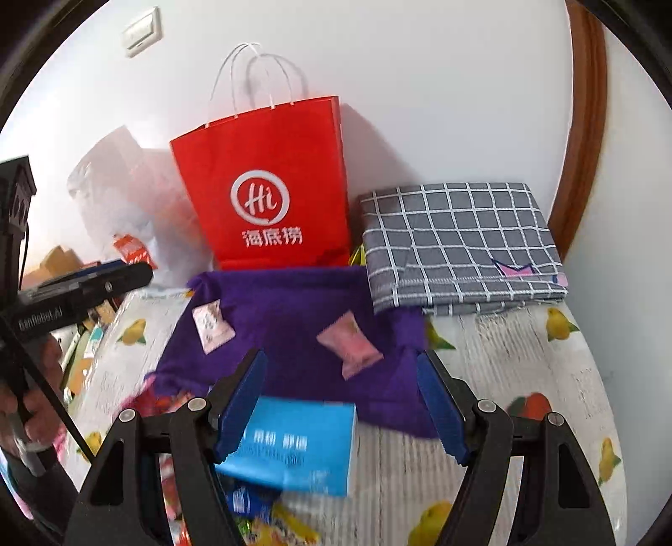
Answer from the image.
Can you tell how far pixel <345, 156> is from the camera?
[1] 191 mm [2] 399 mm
2
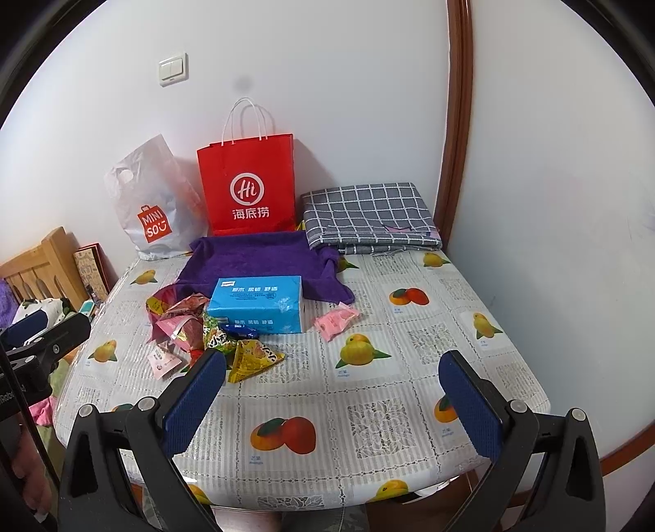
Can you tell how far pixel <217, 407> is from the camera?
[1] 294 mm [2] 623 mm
1
